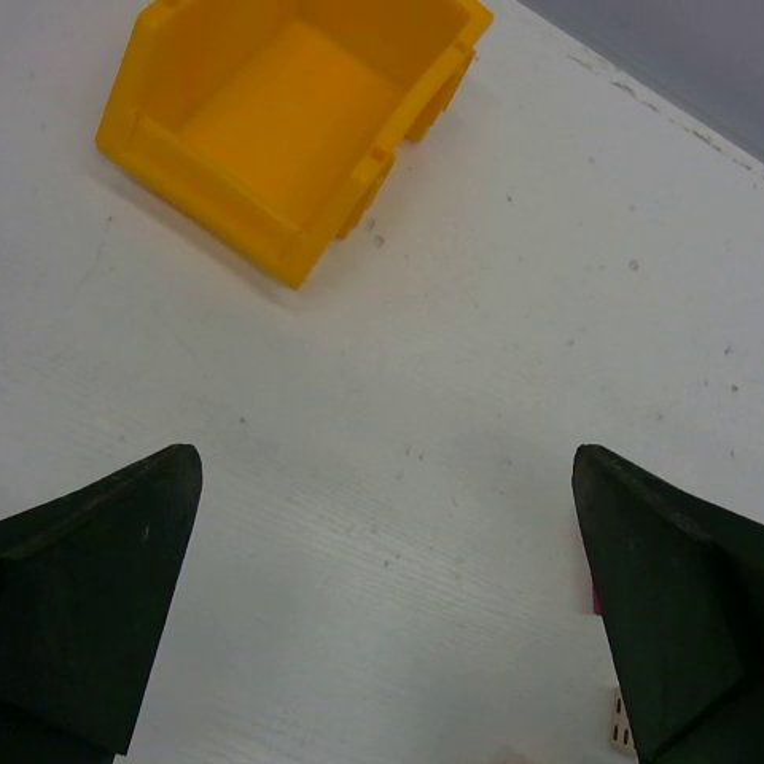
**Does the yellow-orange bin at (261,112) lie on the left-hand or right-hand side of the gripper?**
left

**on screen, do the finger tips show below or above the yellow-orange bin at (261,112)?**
below

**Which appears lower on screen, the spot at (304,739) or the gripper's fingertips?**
the spot at (304,739)

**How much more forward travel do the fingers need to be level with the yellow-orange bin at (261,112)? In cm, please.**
28.1 cm

